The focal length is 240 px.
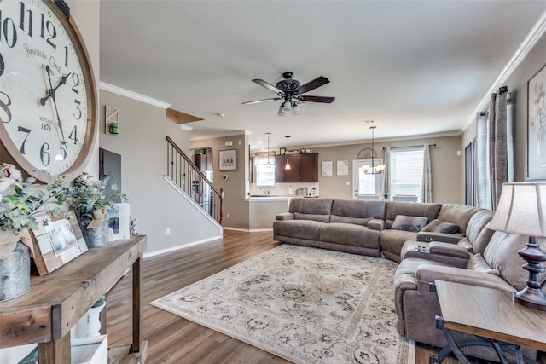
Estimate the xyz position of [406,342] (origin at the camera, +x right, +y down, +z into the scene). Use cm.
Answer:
(107, 128, 195)

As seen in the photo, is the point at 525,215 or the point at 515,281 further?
the point at 515,281

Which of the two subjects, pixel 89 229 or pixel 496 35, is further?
pixel 496 35

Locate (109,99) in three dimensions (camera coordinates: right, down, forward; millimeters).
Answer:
(-2412, -1222, 3588)

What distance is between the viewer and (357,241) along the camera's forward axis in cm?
438

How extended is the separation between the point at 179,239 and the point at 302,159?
17.1 ft

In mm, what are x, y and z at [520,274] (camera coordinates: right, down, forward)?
(1668, 626, 1636)

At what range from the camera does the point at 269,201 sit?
21.7 feet

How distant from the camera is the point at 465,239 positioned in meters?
2.97

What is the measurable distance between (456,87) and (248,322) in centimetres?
414

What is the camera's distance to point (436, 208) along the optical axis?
4.28 metres

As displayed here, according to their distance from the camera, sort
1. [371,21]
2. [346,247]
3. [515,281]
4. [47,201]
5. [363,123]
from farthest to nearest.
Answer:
1. [363,123]
2. [346,247]
3. [371,21]
4. [515,281]
5. [47,201]

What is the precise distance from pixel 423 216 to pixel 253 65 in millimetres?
3779

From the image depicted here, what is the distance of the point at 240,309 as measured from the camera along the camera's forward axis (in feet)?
8.00

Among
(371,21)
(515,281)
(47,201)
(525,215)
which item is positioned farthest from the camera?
(371,21)

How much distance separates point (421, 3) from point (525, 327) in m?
2.19

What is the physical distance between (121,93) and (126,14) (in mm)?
1991

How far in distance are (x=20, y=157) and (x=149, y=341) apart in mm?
1745

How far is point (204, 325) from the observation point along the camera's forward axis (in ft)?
7.14

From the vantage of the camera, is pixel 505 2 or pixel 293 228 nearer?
pixel 505 2

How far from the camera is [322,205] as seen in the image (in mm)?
5543

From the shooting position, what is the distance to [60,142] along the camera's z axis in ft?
3.54

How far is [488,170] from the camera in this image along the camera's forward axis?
3.53 m
